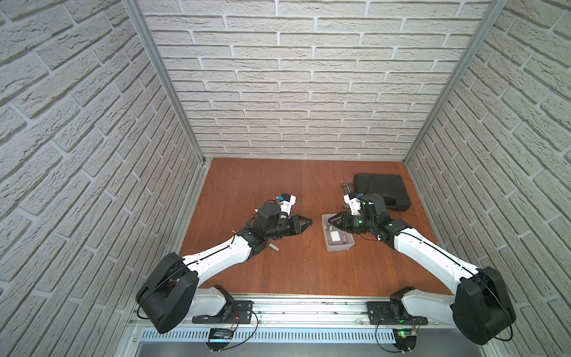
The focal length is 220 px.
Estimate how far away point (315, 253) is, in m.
0.90
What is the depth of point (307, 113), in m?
1.04
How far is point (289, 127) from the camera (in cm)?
110.9
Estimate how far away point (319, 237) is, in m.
0.94
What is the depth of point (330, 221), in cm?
80.8
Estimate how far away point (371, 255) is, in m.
0.89
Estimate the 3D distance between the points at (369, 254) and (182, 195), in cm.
92.1
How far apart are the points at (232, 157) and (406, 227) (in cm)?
96.9
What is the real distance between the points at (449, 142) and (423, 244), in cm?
62.2
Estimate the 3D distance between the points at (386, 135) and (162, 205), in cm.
112.5
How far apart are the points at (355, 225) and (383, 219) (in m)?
0.10
